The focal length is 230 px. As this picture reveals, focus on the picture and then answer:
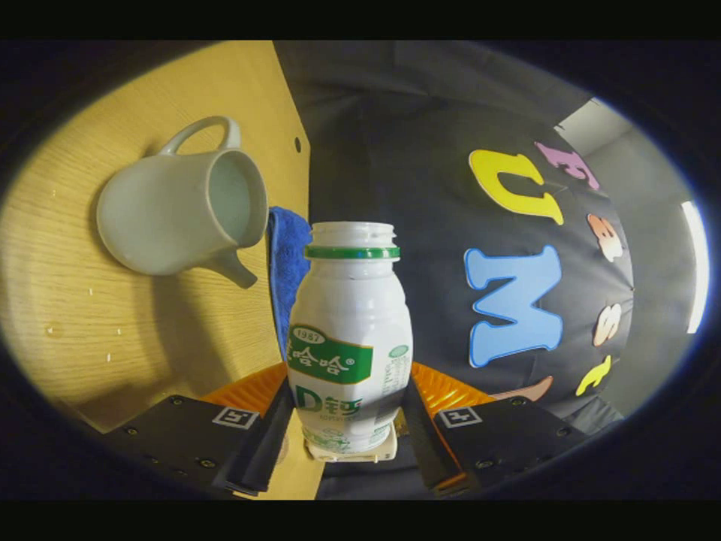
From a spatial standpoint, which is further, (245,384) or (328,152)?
(328,152)

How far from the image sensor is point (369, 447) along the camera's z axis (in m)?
0.101

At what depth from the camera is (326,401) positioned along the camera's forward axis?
0.088 meters

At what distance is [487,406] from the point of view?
68 mm

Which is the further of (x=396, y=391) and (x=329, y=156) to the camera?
(x=329, y=156)

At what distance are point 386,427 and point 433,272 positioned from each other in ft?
1.436

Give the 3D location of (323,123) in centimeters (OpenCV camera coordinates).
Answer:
(-8.7, -49.9, 51.7)

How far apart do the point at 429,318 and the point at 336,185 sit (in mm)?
421

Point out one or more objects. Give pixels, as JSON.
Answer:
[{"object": "wooden table", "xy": [76, 338]}, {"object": "white teapot", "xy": [182, 214]}, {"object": "white water bottle", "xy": [351, 330]}, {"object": "blue cloth", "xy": [287, 263]}]

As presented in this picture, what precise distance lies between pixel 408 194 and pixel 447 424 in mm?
553

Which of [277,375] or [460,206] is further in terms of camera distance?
[460,206]

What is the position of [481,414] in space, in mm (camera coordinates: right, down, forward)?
(54, 64, 63)

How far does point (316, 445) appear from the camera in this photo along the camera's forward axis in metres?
0.100

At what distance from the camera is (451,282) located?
502 millimetres

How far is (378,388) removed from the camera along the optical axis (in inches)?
3.59

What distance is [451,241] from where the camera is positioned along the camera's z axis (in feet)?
1.691

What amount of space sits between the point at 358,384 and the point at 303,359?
27 millimetres

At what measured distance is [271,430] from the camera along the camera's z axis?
0.064 m
